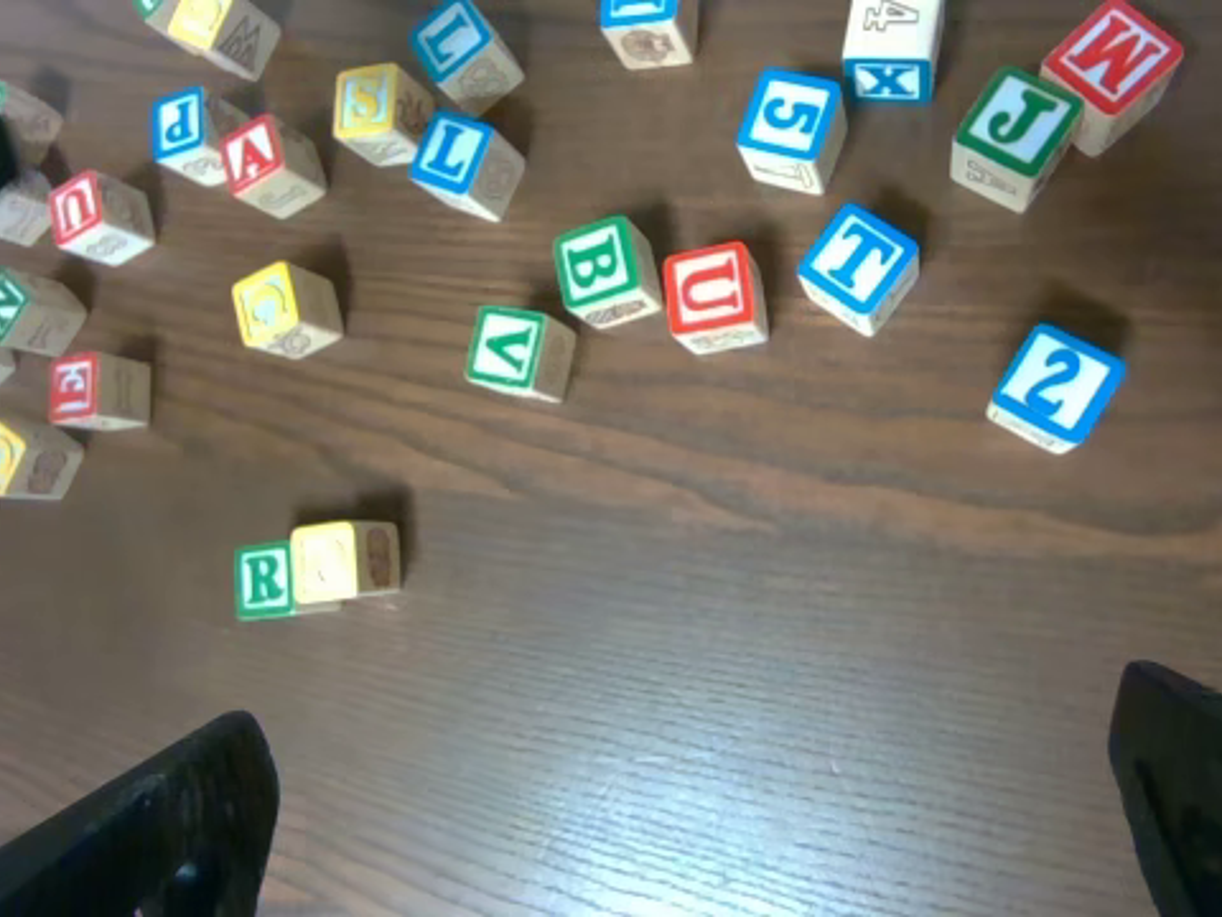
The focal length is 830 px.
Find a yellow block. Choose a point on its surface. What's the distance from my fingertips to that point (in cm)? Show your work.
Where the fingertips would meet: pixel (662, 758), depth ≈ 9.5 cm
Yellow block: pixel (370, 85), depth ≈ 34.4 cm
Ahead = object depth - fingertip depth = 34.4 - 9.5 = 24.9 cm
Right of the fingertips ≈ -12.3 cm
Down from the fingertips ≈ -19.0 cm
Straight-line distance = √(ahead² + right² + down²) = √(24.9² + (-12.3)² + (-19.0)²) = 33.6 cm
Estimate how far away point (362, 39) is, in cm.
38.6
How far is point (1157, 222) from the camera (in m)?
0.277
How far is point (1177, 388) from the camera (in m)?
0.270
